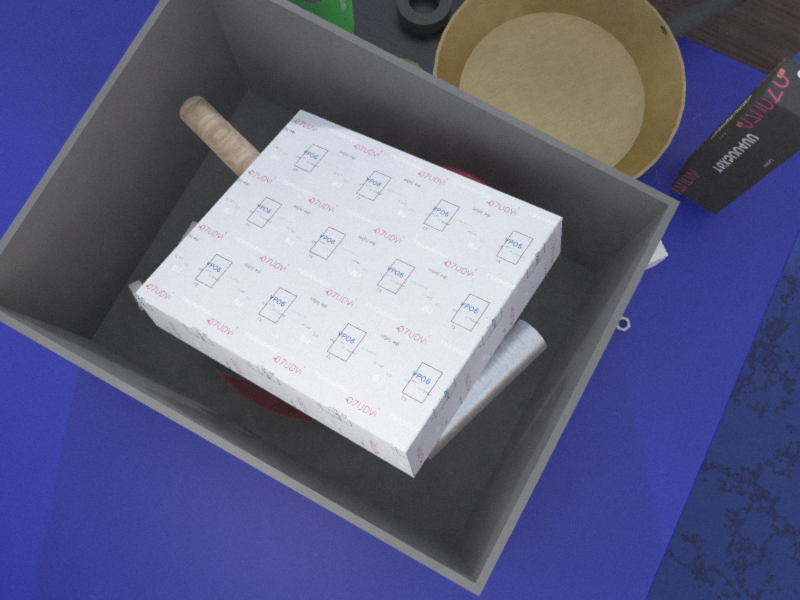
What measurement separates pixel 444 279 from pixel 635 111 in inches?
15.17

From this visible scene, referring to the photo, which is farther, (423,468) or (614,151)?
(614,151)

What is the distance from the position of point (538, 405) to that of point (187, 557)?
344 millimetres

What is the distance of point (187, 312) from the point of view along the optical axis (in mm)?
552

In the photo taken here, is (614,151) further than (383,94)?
Yes

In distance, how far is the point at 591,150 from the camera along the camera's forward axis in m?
0.808

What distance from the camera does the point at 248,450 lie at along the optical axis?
0.561 meters

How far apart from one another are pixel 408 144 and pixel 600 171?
0.206 m

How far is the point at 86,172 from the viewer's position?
0.616 m

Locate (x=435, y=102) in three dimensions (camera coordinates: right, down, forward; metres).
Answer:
(0.027, -0.149, 0.617)

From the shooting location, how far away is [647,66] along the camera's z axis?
32.06 inches

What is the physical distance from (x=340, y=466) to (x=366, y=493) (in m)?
0.034

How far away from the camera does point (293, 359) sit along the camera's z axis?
1.715ft

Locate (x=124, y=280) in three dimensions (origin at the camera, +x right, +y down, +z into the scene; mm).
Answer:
(-261, -18, 777)

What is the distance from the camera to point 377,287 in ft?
1.782

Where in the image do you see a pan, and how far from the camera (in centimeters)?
(578, 69), 82.4 centimeters

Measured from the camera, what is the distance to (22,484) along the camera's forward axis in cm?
75.3

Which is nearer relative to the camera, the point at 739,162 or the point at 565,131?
the point at 739,162
